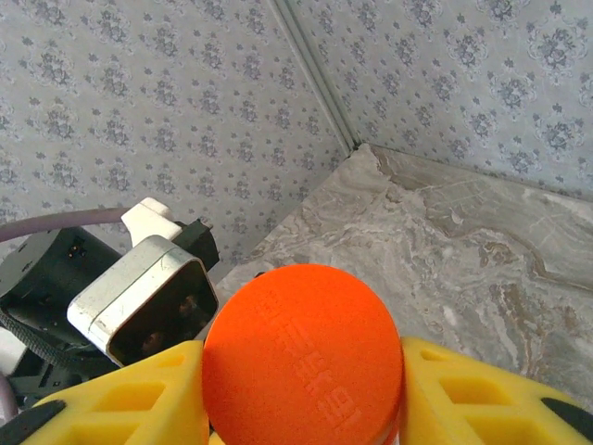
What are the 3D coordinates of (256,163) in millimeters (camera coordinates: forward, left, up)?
(829, 95, 136)

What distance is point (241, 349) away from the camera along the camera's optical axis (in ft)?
0.279

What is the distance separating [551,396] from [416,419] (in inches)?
0.96

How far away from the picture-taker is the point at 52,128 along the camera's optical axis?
0.599 metres

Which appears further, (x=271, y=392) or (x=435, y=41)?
(x=435, y=41)

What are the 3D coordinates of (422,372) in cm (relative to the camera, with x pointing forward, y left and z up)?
(7.3, -2.5, -3.0)

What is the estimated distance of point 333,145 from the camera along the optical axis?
92.7cm

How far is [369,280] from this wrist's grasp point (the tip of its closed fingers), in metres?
0.540

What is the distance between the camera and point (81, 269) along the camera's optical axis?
0.189 m

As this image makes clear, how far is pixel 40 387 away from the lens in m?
0.225

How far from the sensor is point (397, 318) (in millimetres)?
546

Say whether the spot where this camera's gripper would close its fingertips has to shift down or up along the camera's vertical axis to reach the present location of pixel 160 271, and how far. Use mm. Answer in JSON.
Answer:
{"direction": "up", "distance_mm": 19}

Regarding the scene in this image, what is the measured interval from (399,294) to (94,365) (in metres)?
0.472

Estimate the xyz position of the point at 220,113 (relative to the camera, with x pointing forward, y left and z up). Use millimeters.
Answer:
(744, 160, 225)

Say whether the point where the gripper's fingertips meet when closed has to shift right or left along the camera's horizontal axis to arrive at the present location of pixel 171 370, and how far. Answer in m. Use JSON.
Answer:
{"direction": "left", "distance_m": 0.027}

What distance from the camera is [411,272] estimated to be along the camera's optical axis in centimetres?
58.7

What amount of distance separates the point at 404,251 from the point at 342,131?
410 millimetres

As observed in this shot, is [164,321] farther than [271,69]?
No

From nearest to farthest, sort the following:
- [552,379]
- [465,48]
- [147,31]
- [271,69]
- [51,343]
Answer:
[51,343]
[552,379]
[465,48]
[147,31]
[271,69]

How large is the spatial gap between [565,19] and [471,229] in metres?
0.302

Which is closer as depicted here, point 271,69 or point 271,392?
point 271,392

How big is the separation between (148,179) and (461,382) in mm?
729

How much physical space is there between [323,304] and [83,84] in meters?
0.679

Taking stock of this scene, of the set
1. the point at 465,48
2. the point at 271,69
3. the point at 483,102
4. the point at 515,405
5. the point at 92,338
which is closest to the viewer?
the point at 515,405

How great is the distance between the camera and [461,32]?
497 millimetres

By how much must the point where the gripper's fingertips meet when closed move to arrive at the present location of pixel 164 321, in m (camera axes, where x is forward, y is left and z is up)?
(0.033, 0.048, 0.001)

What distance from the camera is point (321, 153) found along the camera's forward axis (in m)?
0.919
